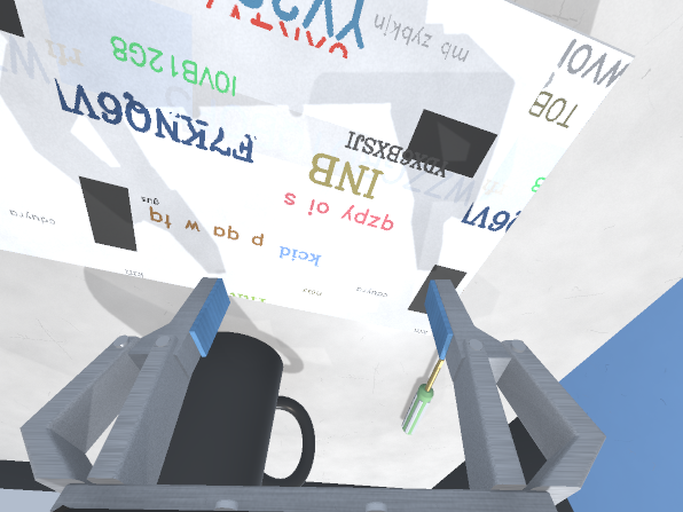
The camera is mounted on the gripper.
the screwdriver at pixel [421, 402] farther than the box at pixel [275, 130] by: 143 millimeters
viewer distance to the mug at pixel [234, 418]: 174 millimeters
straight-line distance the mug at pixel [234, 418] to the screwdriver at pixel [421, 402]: 157 millimeters
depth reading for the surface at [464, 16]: 87 millimeters
